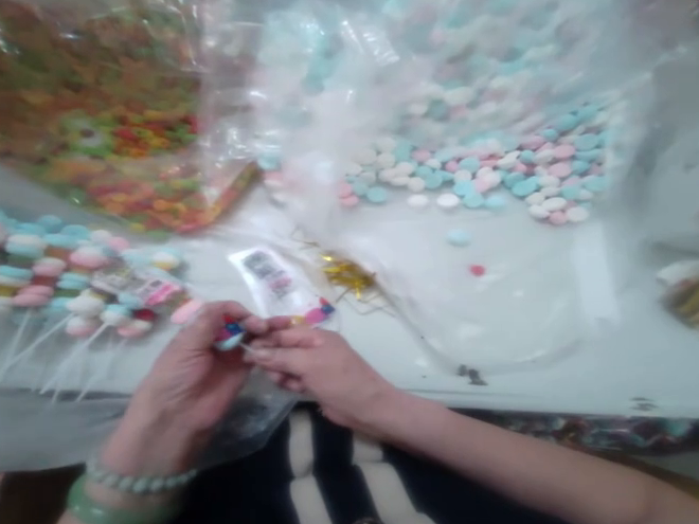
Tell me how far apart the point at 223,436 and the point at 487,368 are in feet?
0.923

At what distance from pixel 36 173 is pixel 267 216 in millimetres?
286

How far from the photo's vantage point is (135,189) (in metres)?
0.377

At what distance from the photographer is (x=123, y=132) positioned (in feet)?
1.395

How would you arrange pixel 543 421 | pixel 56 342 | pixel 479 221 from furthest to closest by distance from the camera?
pixel 543 421 > pixel 479 221 > pixel 56 342

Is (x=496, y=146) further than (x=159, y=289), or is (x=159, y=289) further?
(x=496, y=146)

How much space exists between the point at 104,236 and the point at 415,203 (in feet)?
1.279

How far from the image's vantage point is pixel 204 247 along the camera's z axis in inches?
15.43

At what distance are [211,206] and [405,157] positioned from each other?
0.883ft

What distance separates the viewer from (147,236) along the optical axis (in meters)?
0.386

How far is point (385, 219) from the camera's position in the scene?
17.34 inches

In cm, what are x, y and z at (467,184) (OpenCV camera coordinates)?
(16.2, -14.2, 48.2)

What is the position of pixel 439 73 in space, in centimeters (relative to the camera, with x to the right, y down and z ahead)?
(11.1, -31.0, 42.7)

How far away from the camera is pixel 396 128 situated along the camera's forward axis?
445mm

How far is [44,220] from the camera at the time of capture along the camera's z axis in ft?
1.174

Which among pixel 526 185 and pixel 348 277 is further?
pixel 526 185

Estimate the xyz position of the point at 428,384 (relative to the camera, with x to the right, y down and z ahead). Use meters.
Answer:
(0.084, 0.175, 0.373)

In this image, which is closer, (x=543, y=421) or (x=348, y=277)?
(x=348, y=277)

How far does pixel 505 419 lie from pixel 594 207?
1.546ft

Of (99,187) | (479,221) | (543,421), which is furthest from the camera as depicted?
(543,421)

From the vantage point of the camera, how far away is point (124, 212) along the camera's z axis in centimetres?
37.1

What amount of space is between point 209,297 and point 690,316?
0.577 metres

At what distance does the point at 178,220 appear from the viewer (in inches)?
15.03
